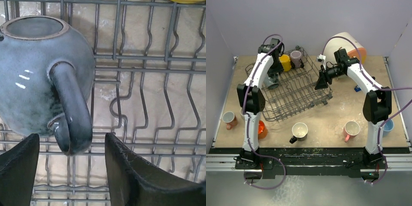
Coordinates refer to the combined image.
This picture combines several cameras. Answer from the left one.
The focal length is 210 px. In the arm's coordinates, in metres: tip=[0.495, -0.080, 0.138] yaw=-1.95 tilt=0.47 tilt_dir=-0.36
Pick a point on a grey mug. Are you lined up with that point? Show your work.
Grey mug: pixel (19, 84)
Where the gripper would land: (71, 137)
Error right in the picture ≈ -0.036 m
Error up in the picture ≈ 0.035 m
Picture right, in the arm's axes = (cos(yaw), sin(yaw)) = (cos(-1.95), sin(-1.95)) = (-0.370, -0.929)
Picture up, in the arm's axes = (-sin(yaw), cos(yaw)) = (0.929, -0.370)
Move = error right × picture right + error up × picture up = -0.036 × (-0.370, -0.929) + 0.035 × (0.929, -0.370) = (0.046, 0.020) m
Goal = tip + move = (0.495, -0.080) + (0.046, 0.020) = (0.541, -0.060) m
Length of the move = √(0.046² + 0.020²) = 0.050 m
Lined up (within 0.02 m)? 0.050 ≥ 0.02, so no
